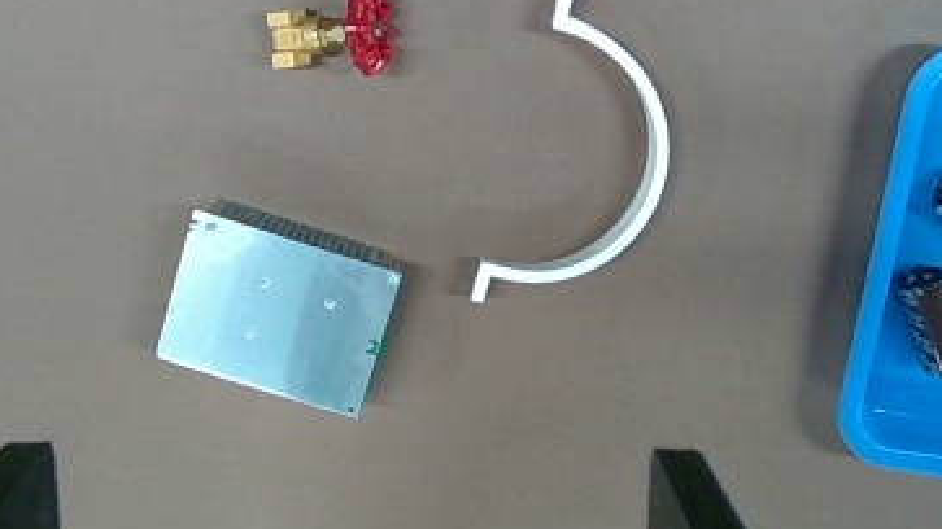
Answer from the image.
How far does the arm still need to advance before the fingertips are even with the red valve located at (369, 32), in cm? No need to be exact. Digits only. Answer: 42
